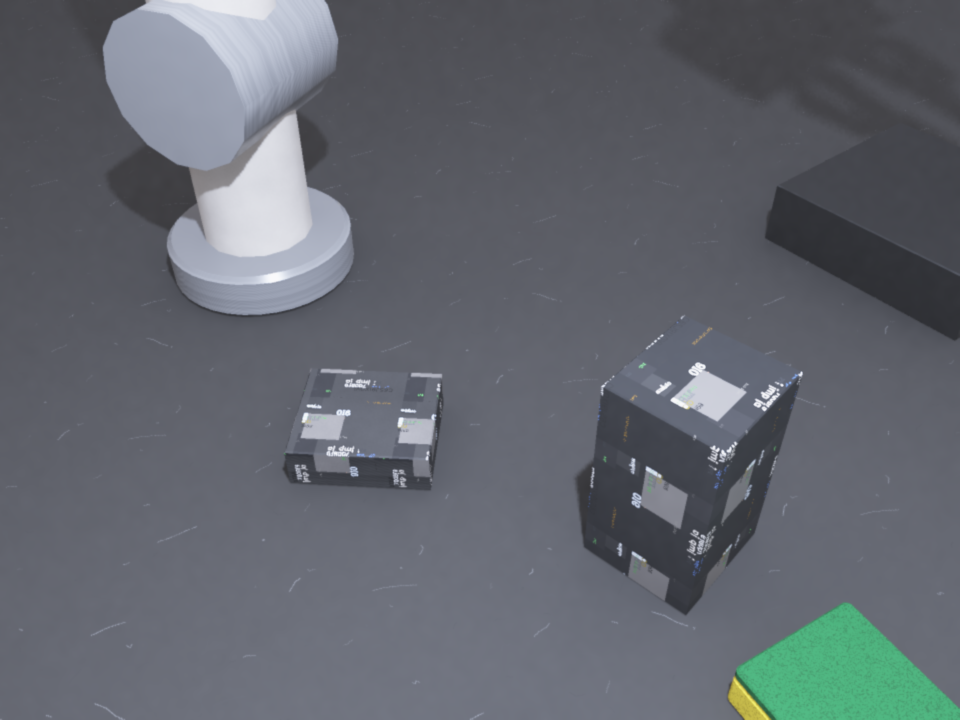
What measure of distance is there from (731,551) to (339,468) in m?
0.226

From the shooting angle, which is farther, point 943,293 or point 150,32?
point 943,293

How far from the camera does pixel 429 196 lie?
798mm

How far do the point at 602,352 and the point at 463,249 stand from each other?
161 mm

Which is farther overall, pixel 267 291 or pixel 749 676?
pixel 267 291

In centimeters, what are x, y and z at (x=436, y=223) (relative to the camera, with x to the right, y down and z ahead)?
(-3.6, -11.3, 76.6)

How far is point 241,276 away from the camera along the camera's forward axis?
652mm

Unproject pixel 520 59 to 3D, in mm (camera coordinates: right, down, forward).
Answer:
(45, -330, 1012)

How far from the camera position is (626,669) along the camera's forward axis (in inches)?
18.07

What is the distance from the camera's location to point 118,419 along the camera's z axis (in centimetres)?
59.4

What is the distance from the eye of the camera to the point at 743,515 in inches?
18.88

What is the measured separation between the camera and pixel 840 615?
0.451 metres

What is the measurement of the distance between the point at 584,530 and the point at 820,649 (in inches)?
5.52

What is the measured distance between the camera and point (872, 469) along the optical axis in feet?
1.831

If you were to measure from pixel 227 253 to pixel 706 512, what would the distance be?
1.336 feet

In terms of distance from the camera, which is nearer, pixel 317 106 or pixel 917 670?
pixel 917 670

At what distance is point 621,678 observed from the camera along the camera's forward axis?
45.5 centimetres
